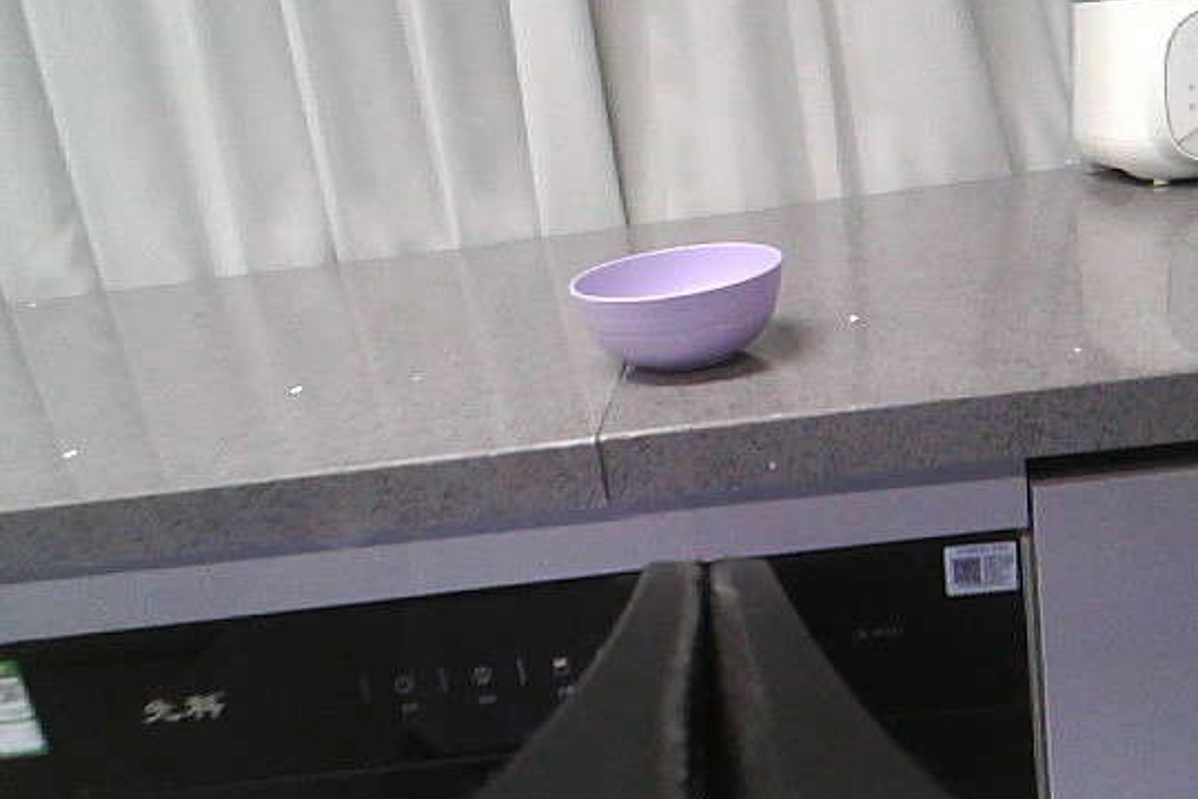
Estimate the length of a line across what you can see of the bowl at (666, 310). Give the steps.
Physical span ≈ 11.1 cm
Edges: (587, 319), (775, 298)
Span in the image = sqrt((775 - 587)^2 + (319 - 298)^2) = 189 px
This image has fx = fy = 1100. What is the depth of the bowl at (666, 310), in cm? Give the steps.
Distance from the camera = focal length * physical span / span in the image = 1100 * 11.1 / 189 = 64.6 cm
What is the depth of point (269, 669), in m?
0.65
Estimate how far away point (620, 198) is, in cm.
118.9
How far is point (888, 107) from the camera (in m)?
1.16
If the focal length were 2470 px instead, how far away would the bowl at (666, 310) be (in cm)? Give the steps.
Distance from the camera = focal length * physical span / span in the image = 2470 * 11.1 / 189 = 145.1 cm
